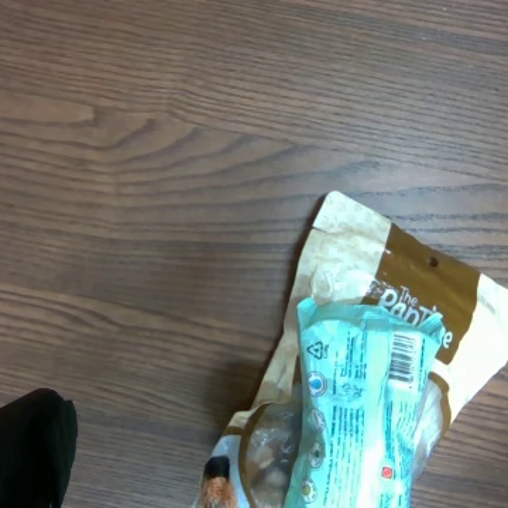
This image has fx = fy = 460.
The gap from the gripper tips to the printed barcode located at column 405, row 345 is around 0.16 metres.
In the photo, the brown-and-cream snack bag located at column 367, row 265 is found to the right of the gripper.
To reach the teal packet located at column 367, row 353, the hand has to go right.
The gripper's remaining advance to be level with the brown-and-cream snack bag located at column 367, row 265 is 0.16 metres.
